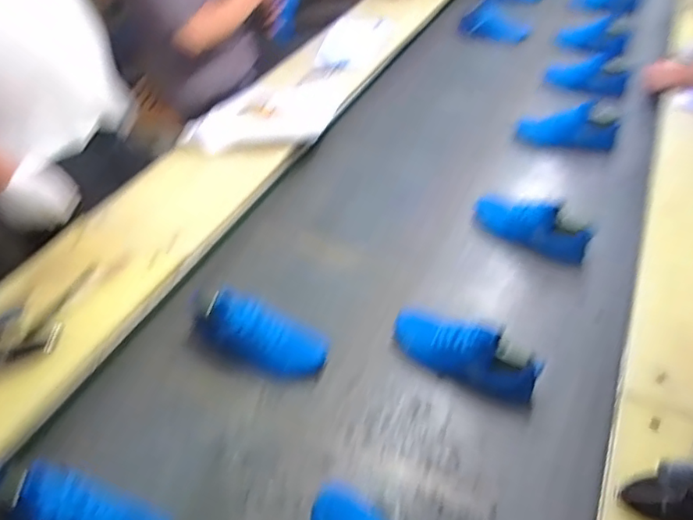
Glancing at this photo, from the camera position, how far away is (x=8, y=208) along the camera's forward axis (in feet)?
3.555

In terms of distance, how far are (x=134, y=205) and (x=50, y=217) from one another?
159 mm

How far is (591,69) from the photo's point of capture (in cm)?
157.0

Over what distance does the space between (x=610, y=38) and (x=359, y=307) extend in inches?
54.16

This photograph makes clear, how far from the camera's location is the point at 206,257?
1.096m

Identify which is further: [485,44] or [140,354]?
[485,44]

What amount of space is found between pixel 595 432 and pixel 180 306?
2.378ft

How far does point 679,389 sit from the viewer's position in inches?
31.90

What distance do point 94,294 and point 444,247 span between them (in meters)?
0.712

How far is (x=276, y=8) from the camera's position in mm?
1681

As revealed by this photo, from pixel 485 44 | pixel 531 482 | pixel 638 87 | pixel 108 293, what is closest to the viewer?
pixel 531 482

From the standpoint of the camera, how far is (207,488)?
0.809m

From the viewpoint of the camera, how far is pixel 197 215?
1.184 metres

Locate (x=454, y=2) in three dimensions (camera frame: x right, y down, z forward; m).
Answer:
(0.447, -1.060, 2.276)

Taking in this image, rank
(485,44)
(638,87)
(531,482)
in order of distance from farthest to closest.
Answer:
(485,44) > (638,87) > (531,482)

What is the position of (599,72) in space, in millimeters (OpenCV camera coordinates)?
(715, -529, 1546)

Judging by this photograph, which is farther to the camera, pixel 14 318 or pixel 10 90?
pixel 10 90

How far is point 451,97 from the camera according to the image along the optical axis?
5.864 feet

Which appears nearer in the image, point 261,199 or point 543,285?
point 543,285

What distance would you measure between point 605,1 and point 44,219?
2037mm

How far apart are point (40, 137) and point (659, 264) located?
46.10 inches

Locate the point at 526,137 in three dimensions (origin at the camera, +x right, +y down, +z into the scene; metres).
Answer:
(0.445, -0.302, 1.369)

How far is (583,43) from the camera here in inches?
72.23
